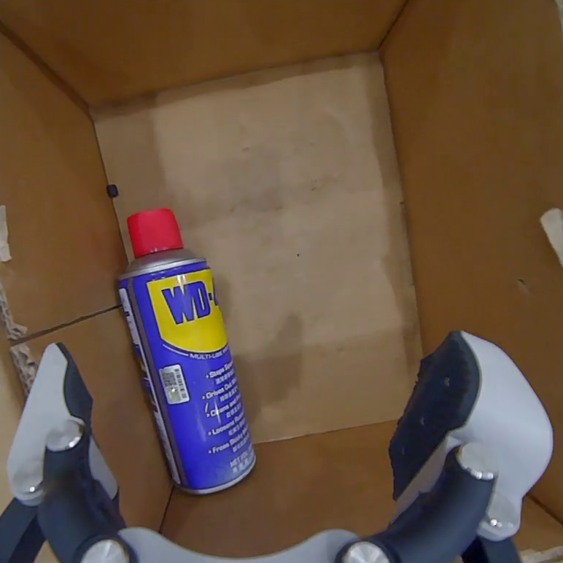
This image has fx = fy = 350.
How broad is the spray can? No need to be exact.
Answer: 0.06 metres
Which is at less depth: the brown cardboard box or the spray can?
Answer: The spray can
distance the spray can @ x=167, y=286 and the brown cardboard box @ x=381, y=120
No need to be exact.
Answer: 0.20 metres
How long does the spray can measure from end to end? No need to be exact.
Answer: 0.19 metres
